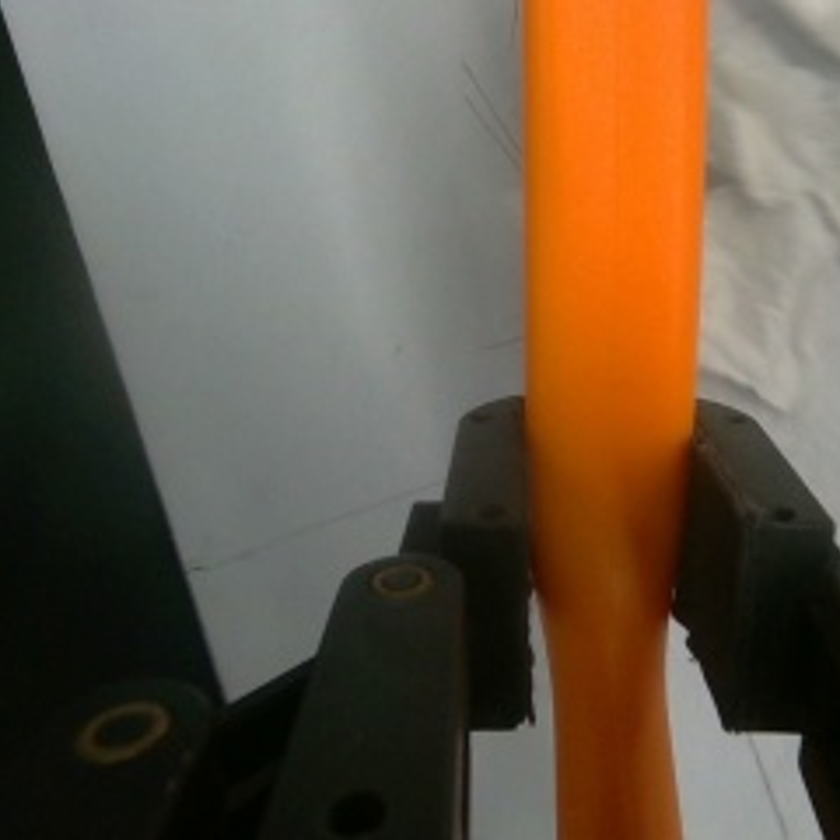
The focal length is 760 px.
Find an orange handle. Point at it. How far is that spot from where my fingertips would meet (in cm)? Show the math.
Where the fingertips would meet: pixel (594, 463), depth ~ 11.2 cm
Orange handle: pixel (614, 50), depth ~ 8.3 cm
Forward = object depth - fingertip depth = 8.3 - 11.2 = -2.9 cm
Right of the fingertips ~ 0.0 cm
Down from the fingertips ~ -4.7 cm
Distance = sqrt(forward**2 + right**2 + down**2) = sqrt((-2.9)**2 + 0.0**2 + (-4.7)**2) = 5.5 cm
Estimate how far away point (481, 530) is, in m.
0.077
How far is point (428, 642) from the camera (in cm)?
6.4
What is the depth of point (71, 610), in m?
0.176
